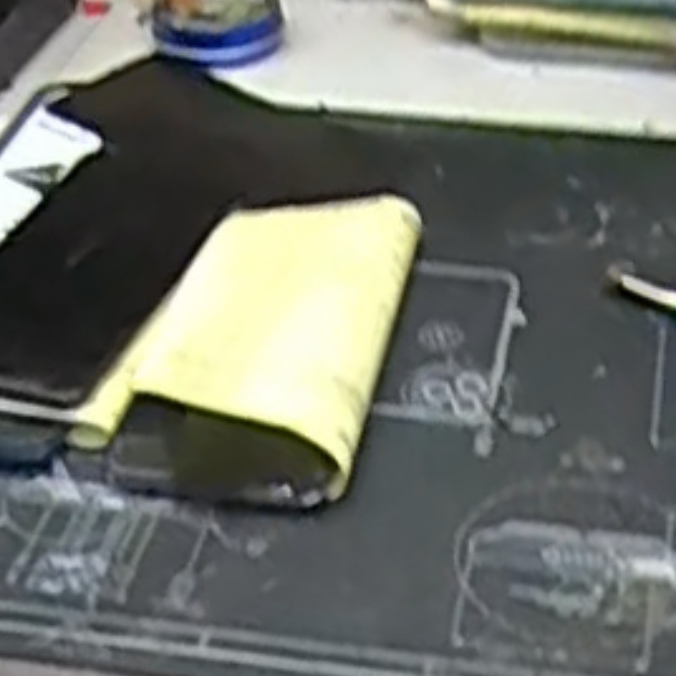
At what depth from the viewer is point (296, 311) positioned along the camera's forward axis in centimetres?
50.0

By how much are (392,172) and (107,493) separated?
0.219 meters

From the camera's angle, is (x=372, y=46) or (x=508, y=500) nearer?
(x=508, y=500)

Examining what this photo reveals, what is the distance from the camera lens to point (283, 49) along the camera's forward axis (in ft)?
2.410

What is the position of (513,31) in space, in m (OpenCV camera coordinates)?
(0.082, -0.144, 0.723)

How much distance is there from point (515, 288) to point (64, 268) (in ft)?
0.543

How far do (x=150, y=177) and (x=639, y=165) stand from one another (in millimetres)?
208

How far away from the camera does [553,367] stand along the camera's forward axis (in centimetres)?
53.3

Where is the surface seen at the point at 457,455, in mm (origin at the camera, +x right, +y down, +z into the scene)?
(39, 38, 499)

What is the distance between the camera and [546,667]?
423mm

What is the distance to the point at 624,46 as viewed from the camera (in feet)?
2.318

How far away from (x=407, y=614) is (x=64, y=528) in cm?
11.1

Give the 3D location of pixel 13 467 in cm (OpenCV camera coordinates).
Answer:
(-10.4, 4.2, 49.5)

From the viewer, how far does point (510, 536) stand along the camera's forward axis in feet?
1.524

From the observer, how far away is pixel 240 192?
59.8 cm

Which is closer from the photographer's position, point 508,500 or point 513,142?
point 508,500

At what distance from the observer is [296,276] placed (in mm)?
529

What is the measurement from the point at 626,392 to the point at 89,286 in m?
0.195

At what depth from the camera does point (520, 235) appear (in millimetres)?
591

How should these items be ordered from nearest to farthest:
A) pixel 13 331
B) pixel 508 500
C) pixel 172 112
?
pixel 508 500 → pixel 13 331 → pixel 172 112

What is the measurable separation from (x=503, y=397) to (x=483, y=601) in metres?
0.094

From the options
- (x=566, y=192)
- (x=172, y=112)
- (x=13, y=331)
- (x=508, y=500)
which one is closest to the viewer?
(x=508, y=500)
